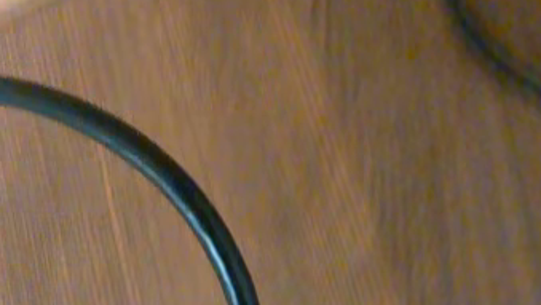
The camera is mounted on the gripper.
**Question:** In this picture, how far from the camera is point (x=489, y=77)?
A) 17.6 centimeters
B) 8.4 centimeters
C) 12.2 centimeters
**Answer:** A

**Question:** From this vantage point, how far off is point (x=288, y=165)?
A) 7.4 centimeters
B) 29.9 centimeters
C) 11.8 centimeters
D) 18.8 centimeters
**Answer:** D

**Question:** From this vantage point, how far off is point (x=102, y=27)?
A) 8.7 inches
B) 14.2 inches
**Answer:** A

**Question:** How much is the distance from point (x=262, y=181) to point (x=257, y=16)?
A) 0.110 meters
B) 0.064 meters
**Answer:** B

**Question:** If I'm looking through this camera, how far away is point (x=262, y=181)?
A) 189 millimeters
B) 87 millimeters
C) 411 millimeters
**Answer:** A

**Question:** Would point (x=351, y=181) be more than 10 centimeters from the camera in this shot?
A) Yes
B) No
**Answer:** A

